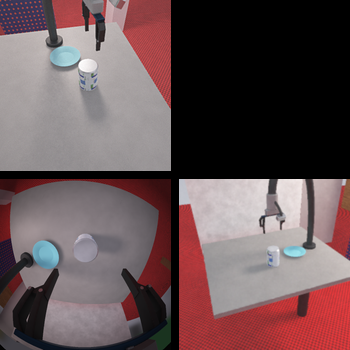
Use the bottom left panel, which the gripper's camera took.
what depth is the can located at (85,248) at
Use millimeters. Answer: About 199 mm.
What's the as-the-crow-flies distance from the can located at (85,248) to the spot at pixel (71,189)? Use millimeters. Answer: About 252 mm.
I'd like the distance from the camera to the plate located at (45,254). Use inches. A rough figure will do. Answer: About 13 in.
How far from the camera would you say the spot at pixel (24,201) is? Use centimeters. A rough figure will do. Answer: About 18 cm.
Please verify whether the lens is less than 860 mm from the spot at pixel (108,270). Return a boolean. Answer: True
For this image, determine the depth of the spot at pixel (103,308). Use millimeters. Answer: About 555 mm.
